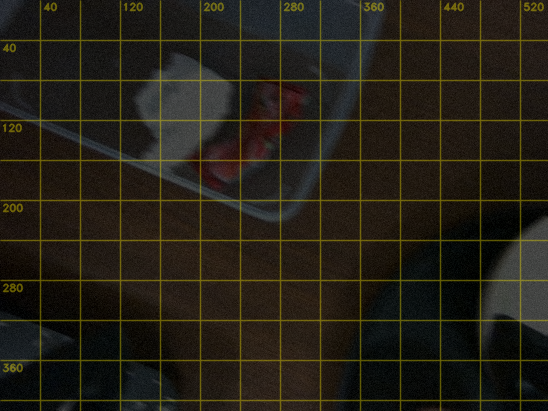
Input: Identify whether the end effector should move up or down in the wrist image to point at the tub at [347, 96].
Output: Up.
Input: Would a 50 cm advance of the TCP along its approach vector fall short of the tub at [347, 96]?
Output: No.
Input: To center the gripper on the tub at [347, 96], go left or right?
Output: Right.
